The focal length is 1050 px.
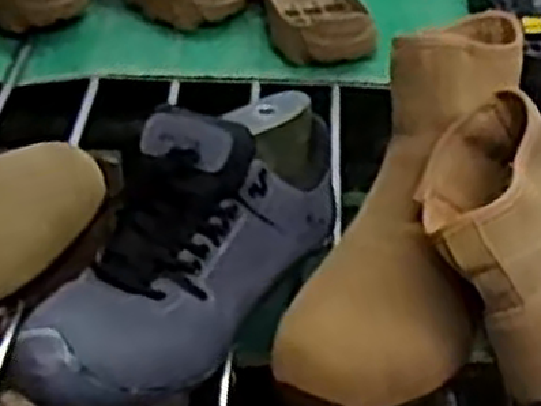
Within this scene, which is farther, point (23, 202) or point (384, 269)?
point (23, 202)

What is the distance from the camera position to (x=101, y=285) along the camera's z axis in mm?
607

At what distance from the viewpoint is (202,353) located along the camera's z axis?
612mm

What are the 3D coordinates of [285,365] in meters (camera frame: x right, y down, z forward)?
(0.008, 0.088, 0.566)

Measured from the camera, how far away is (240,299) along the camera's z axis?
2.079ft

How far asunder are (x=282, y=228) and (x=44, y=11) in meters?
0.42

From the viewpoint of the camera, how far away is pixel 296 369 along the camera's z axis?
1.844 ft

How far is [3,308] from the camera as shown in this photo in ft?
2.19

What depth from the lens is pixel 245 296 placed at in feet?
2.09

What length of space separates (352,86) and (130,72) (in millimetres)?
195

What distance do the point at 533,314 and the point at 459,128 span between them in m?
0.12

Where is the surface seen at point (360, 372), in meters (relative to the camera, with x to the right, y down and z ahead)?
(0.049, 0.093, 0.569)

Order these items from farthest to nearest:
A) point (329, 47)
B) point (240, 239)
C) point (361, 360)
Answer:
point (329, 47)
point (240, 239)
point (361, 360)

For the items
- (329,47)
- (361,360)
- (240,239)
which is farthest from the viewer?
(329,47)

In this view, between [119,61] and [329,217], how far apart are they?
0.32 metres

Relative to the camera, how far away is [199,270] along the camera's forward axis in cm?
61.5

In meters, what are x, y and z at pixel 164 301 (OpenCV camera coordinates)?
(-0.061, 0.057, 0.608)

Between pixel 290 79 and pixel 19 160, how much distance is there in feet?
0.97

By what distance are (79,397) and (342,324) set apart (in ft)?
0.48

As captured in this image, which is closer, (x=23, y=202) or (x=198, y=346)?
(x=198, y=346)

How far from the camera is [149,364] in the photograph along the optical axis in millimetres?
593

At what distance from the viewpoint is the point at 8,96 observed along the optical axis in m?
0.93
